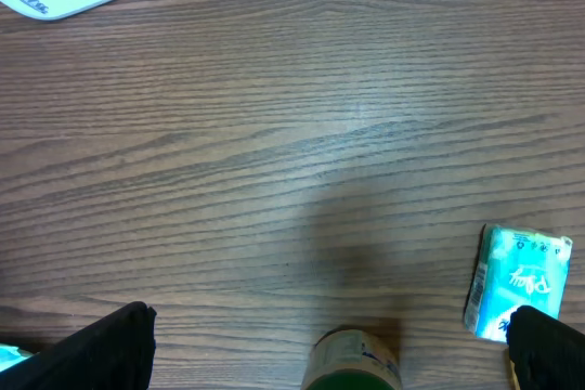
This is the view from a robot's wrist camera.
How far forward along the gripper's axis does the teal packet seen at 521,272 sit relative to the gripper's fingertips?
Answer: 11.1 cm
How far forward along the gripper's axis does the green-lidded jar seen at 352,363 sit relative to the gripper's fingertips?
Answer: 7.0 cm
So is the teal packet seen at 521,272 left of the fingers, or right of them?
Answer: right
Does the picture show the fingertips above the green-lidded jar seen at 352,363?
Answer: yes
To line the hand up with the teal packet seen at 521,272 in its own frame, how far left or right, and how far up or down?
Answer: right 11.4 cm, down 6.7 cm
